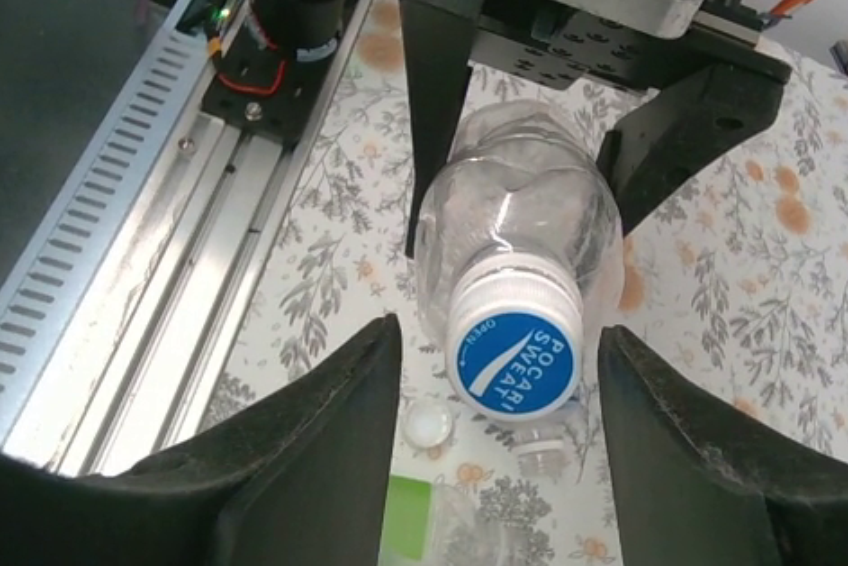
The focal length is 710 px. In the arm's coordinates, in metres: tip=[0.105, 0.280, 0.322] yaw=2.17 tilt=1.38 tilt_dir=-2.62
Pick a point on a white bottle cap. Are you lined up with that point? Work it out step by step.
White bottle cap: at (514, 346)
Going straight down, the gripper lands at: (499, 340)
Gap right in the image ≈ 0.002 m
Gap up in the image ≈ -0.002 m
Image right, in the arm's axes = (cos(yaw), sin(yaw)) = (cos(2.17), sin(2.17)) = (-0.564, 0.826)
Image up, in the arm's axes = (-sin(yaw), cos(yaw)) = (-0.826, -0.564)
Move = gap right × image right + gap up × image up = 0.002 × (-0.564, 0.826) + (-0.002) × (-0.826, -0.564) = (0.001, 0.003) m
New position = tip + move = (0.105, 0.280) + (0.001, 0.003) = (0.106, 0.283) m
Length of the move = √(0.001² + 0.003²) = 0.003 m
Lined up (within 0.02 m)? 0.003 < 0.02, so yes
